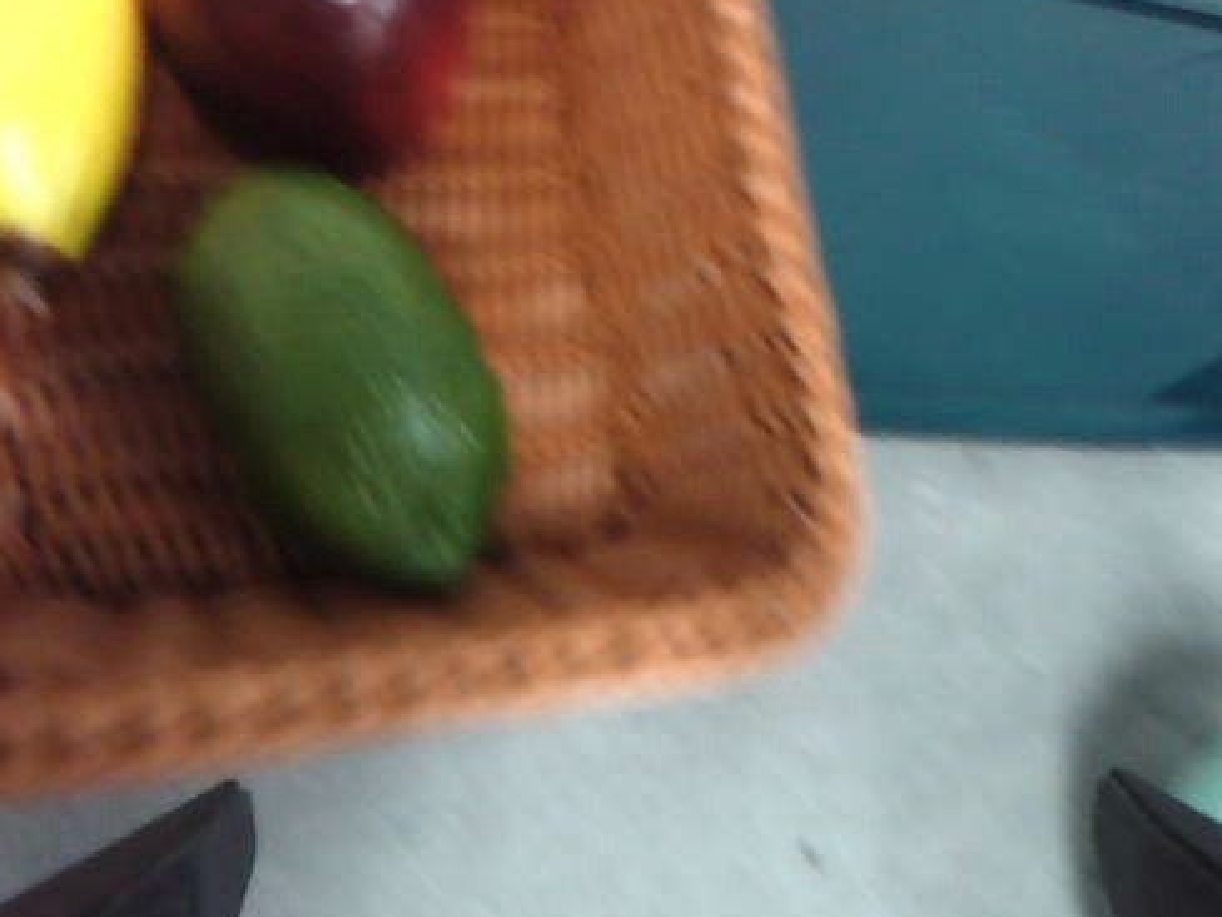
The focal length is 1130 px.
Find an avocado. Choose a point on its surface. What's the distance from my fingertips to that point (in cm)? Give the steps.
Where the fingertips would meet: pixel (688, 807), depth ≈ 12.3 cm
Avocado: pixel (336, 357), depth ≈ 21.3 cm
Forward = object depth − fingertip depth = 21.3 − 12.3 = 9.0 cm
Right of the fingertips ≈ -6.5 cm
Down from the fingertips ≈ -6.3 cm
Distance = √(forward² + right² + down²) = √(9.0² + (-6.5)² + (-6.3)²) = 12.8 cm
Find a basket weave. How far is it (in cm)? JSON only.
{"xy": [86, 607], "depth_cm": 23.2}
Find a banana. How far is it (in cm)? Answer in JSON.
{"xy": [36, 26], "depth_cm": 21.7}
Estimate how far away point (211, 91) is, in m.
0.238
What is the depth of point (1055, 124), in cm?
36.6
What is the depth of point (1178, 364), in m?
0.362
